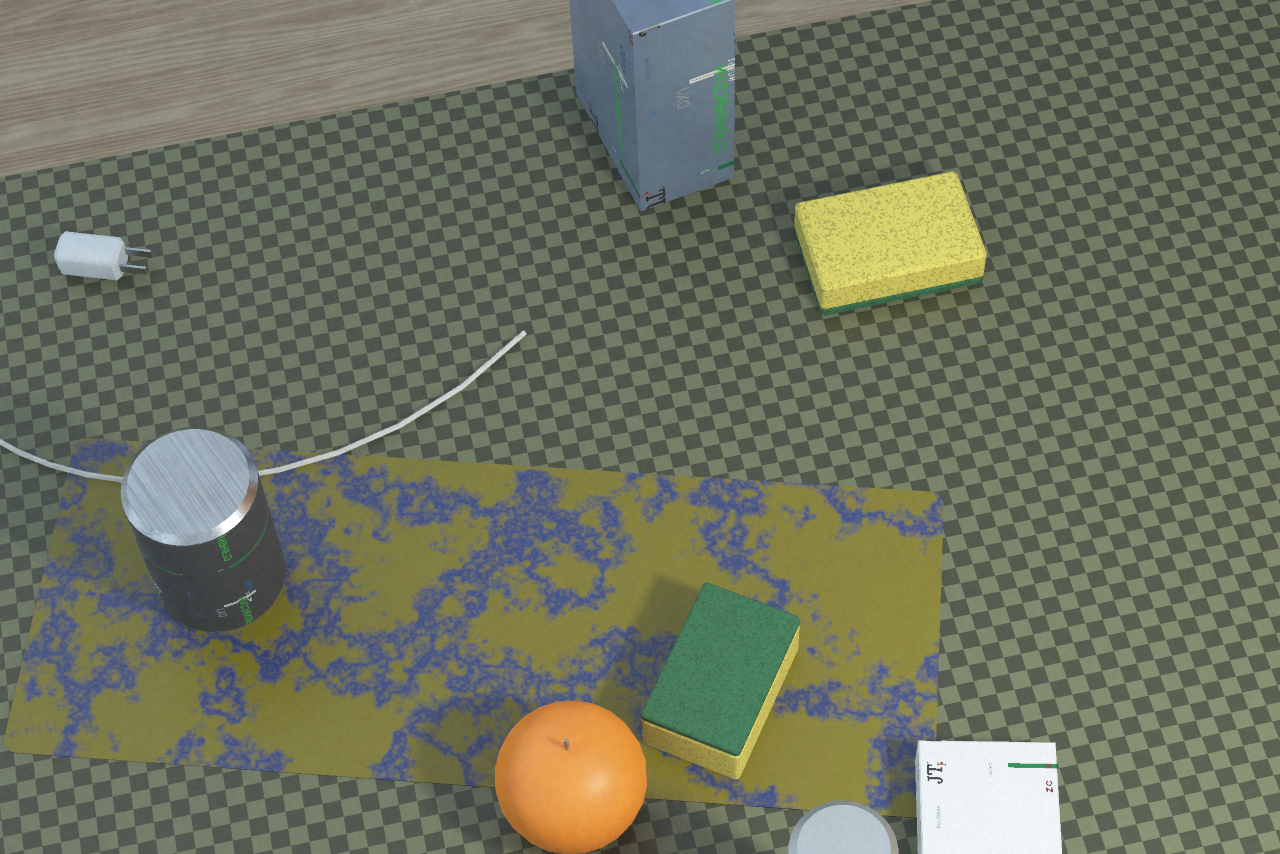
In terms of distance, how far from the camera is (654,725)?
1.375 m

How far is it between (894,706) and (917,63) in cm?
45.7

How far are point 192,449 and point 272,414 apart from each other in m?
0.144

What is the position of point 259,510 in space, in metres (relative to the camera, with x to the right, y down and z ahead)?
(-0.206, 0.045, 1.381)

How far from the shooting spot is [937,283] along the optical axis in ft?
5.066

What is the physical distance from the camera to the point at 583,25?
5.092 feet

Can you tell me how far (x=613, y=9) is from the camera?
1466 millimetres

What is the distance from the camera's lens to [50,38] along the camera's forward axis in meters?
2.787

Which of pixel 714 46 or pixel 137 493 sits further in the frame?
pixel 714 46

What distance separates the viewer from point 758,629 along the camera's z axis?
4.576 feet

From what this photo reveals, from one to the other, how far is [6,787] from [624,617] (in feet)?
1.159

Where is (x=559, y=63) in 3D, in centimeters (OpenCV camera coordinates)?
(-8.7, -39.2, 274.9)

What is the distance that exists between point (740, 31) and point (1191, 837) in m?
1.554

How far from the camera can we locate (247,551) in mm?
1387

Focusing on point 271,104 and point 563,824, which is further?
point 271,104

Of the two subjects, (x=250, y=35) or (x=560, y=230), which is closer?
(x=560, y=230)

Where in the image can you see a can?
(204,528)

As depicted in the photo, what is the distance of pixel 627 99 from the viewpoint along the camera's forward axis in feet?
4.967

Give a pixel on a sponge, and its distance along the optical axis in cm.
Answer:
(889, 243), 153.7 cm
